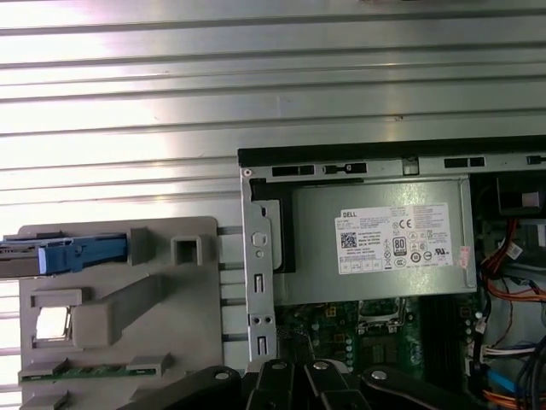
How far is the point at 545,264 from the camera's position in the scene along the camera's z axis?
37.0cm

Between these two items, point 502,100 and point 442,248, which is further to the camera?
point 502,100

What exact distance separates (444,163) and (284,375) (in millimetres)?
176

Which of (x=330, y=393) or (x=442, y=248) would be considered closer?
(x=330, y=393)

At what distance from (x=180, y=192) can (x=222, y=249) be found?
7.9 centimetres

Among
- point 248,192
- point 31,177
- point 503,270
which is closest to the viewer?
point 248,192

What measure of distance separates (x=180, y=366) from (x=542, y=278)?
1.202 feet

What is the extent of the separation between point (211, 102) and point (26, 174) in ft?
0.733

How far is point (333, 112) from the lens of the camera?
1.262 ft

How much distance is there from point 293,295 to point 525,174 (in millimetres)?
177

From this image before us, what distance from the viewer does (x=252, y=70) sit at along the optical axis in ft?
1.258

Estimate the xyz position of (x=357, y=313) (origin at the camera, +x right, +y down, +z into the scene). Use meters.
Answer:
(0.090, 0.111, 0.359)

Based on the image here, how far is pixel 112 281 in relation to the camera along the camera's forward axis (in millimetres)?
367

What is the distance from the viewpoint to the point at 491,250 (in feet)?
1.144

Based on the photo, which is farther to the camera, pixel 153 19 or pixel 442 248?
pixel 153 19

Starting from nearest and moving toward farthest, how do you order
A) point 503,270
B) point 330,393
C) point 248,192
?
point 330,393 < point 248,192 < point 503,270

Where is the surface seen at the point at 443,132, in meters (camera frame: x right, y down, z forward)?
(0.197, -0.088, 0.388)

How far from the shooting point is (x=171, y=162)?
0.379 meters

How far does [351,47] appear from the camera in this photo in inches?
15.22

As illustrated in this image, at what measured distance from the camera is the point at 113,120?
0.378 m

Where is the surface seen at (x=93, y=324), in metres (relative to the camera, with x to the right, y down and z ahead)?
(-0.123, 0.079, 0.229)

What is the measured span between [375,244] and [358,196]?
34mm

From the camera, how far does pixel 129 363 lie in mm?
347
